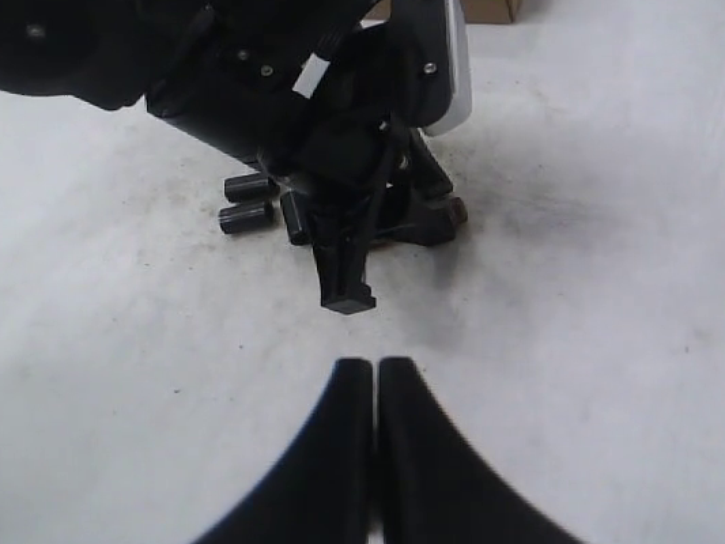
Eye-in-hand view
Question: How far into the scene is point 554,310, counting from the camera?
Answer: 0.37 m.

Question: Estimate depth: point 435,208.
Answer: 0.38 m.

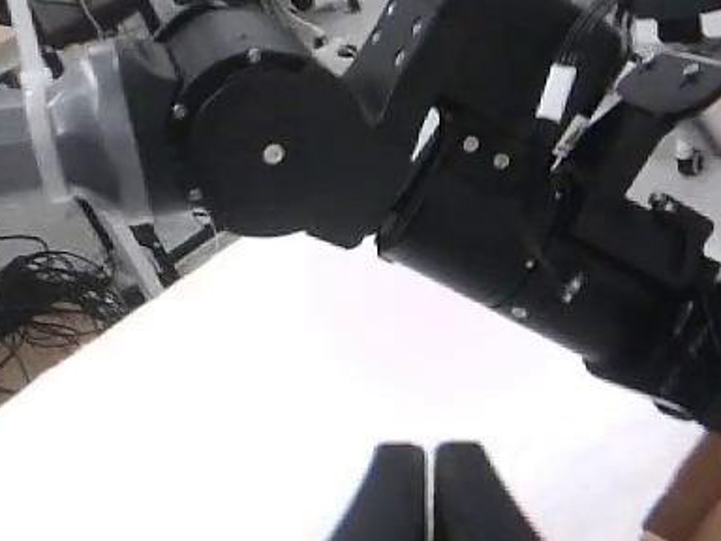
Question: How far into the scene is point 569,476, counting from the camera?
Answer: 0.54 m.

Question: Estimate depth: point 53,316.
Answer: 2.06 m.

